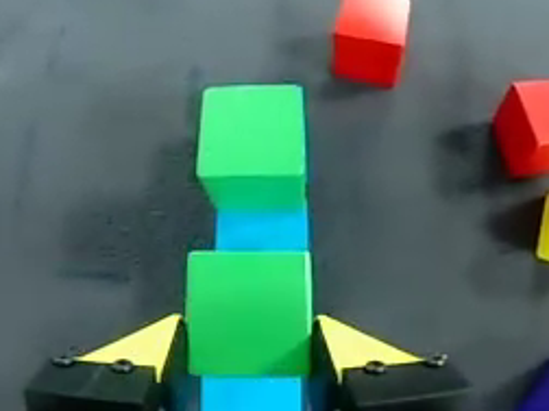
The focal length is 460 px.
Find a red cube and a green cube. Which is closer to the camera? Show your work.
Red cube: pixel (369, 29), depth ≈ 18.3 cm
Green cube: pixel (249, 296), depth ≈ 10.2 cm
Comparison: 10.2 < 18.3
Closer: green cube
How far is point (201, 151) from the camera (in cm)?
13.1
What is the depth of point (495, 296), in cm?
15.4
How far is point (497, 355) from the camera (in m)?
0.143
